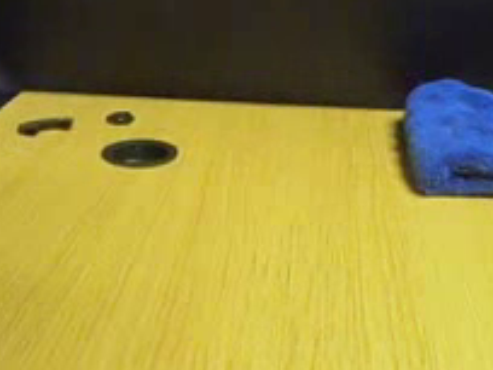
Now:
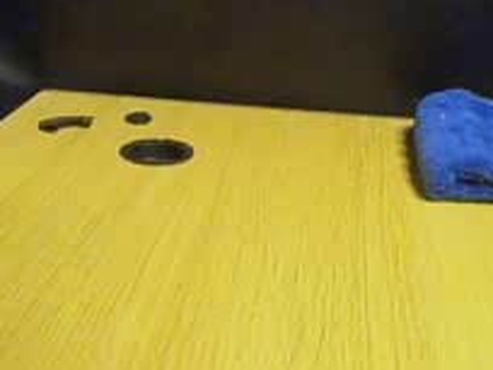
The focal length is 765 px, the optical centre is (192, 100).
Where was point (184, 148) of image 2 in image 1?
[168, 148]
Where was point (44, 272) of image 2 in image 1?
[26, 282]
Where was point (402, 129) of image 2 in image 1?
[391, 122]
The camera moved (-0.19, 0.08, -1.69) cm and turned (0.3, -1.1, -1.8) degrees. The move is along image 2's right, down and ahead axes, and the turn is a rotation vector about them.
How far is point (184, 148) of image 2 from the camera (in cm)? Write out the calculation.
Match in image 1: (168, 148)
Lens distortion: too large to triangulate
Depth by eye ≈ 59.1 cm
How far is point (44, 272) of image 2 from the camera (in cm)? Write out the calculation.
Match in image 1: (26, 282)
Lens distortion: too large to triangulate
Depth by eye ≈ 37.7 cm
